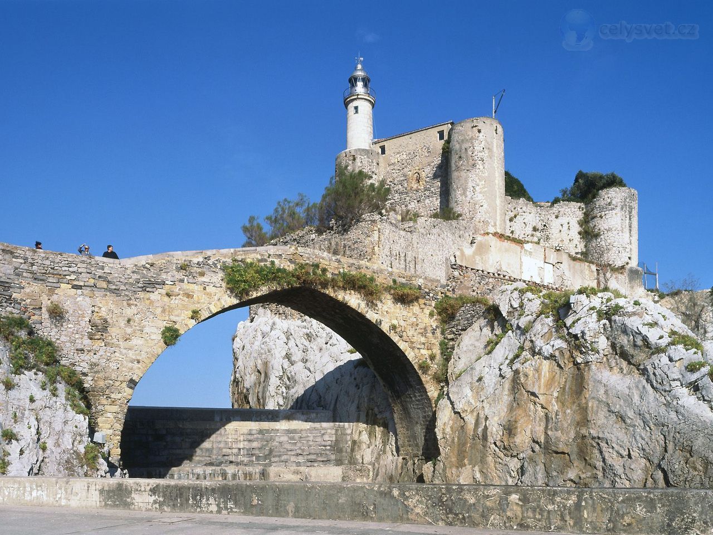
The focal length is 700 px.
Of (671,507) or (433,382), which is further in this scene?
(433,382)

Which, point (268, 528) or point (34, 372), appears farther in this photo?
point (34, 372)

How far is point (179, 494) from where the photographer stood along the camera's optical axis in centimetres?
684

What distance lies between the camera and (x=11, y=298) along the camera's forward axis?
1285 cm

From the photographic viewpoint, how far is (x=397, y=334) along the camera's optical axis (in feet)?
59.5

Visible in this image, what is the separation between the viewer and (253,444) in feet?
62.7

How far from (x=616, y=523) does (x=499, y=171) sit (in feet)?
85.3

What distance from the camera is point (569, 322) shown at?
1627 cm

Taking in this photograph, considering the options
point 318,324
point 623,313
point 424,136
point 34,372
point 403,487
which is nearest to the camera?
point 403,487

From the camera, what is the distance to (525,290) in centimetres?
1814

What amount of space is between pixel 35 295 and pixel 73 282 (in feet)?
2.35

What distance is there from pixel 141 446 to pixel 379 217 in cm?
989

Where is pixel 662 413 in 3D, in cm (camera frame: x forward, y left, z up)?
(1357, -589, -281)

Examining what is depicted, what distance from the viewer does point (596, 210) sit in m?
33.4

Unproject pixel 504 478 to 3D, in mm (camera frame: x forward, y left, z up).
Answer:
(16078, -3378, -4829)

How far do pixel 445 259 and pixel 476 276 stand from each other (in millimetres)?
2842

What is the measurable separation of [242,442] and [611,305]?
33.1 feet

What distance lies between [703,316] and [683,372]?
20854mm

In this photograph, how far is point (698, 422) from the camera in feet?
42.3

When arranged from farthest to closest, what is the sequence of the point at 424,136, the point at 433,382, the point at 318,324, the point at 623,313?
the point at 424,136, the point at 318,324, the point at 433,382, the point at 623,313

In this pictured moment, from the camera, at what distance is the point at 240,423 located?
1912 cm

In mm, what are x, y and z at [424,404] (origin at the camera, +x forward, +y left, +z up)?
(19047, -1831, -3715)

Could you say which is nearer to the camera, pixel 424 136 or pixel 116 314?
pixel 116 314
